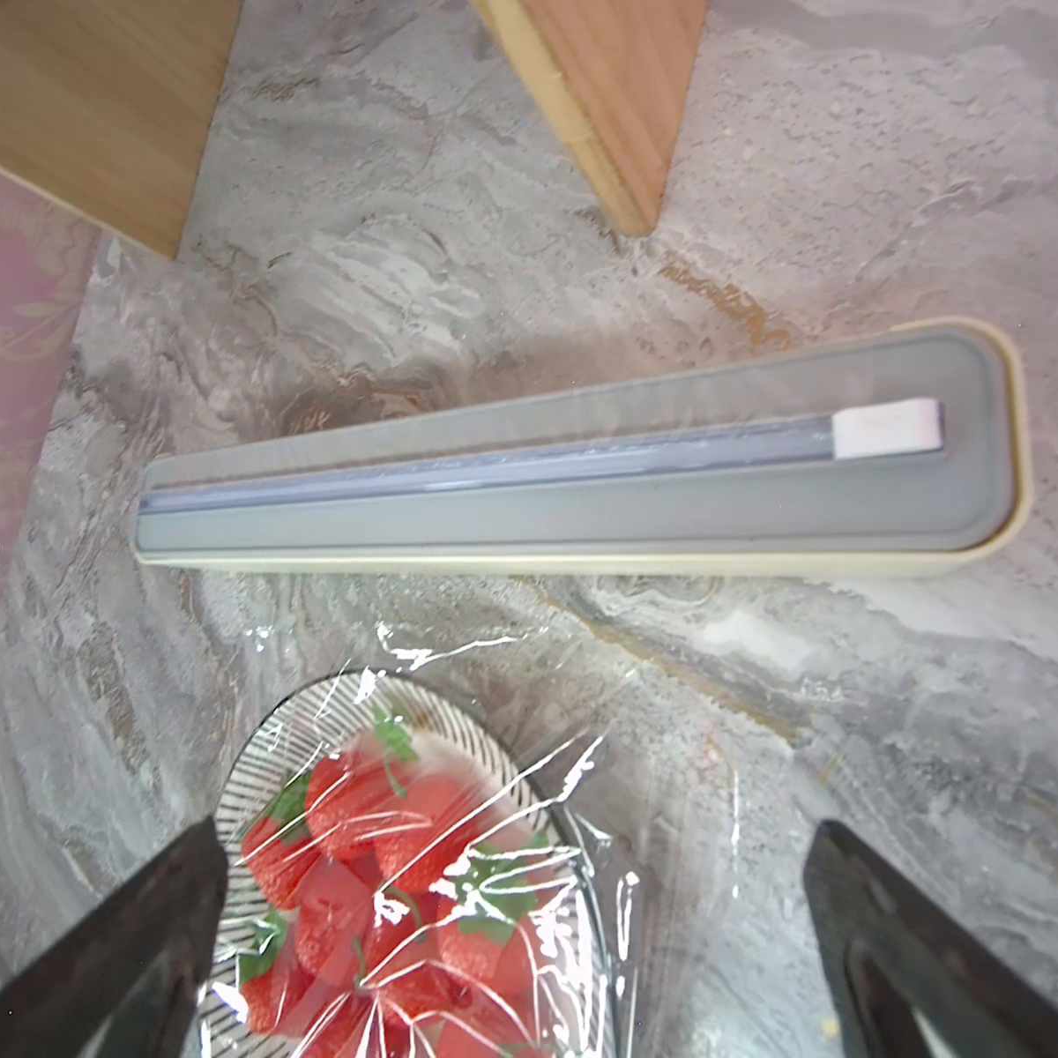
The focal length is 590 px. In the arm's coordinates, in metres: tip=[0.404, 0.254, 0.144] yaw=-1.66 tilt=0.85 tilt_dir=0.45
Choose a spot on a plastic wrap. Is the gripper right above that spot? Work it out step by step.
Plastic wrap: pixel (432, 923)
Where the gripper would land: (704, 759)
Gap right in the image ≈ -0.086 m
Gap up in the image ≈ -0.052 m
Image right, in the arm's axes = (cos(yaw), sin(yaw)) = (cos(-1.66), sin(-1.66)) = (-0.089, -0.996)
Image up, in the arm's axes = (-sin(yaw), cos(yaw)) = (0.996, -0.089)
Move = gap right × image right + gap up × image up = -0.086 × (-0.089, -0.996) + (-0.052) × (0.996, -0.089) = (-0.044, 0.090) m
Target = tip + move = (0.404, 0.254) + (-0.044, 0.090) = (0.360, 0.344) m
Length of the move = √((-0.044)² + 0.090²) = 0.100 m
Lined up (within 0.02 m)? 0.100 ≥ 0.02, so no
